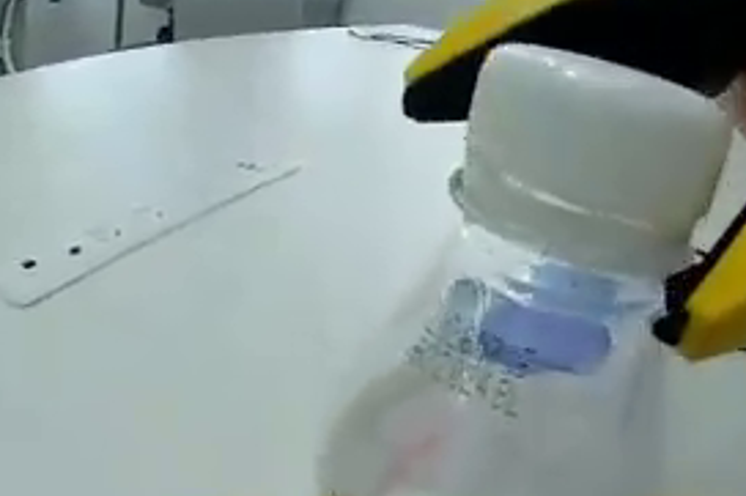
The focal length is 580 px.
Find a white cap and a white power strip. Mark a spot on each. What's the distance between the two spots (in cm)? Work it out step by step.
White cap: at (593, 146), depth ≈ 5.8 cm
White power strip: at (127, 228), depth ≈ 34.6 cm
Offset in the image plane ≈ 23.8 cm
Depth offset = 34.6 - 5.8 = 28.8 cm
Straight-line distance = √(offset in the image plane² + depth offset²) = √(23.8² + 28.8²) = 37.4 cm
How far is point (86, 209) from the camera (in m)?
0.356
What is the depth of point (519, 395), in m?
0.068
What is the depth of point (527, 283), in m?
0.065
